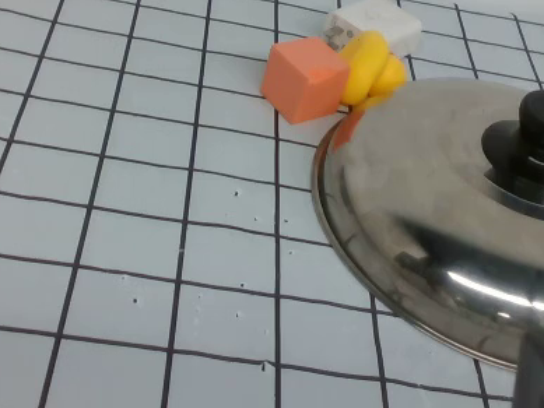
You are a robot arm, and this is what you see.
<question>What's the range from the camera to the surface at (x=37, y=267)? Use centimeters. Digits only.</question>
<answer>40.0</answer>
<question>Compute the depth of the surface at (x=256, y=164) in camera coordinates. Use centimeters. Digits only.</question>
<answer>49.5</answer>
<question>Check: the surface at (x=193, y=14) nearer than 120 cm to camera? Return a boolean.</question>
<answer>True</answer>
<question>Please tell me the depth of the surface at (x=425, y=201) as seen from the camera. Use centimeters. Digits only.</question>
<answer>43.9</answer>
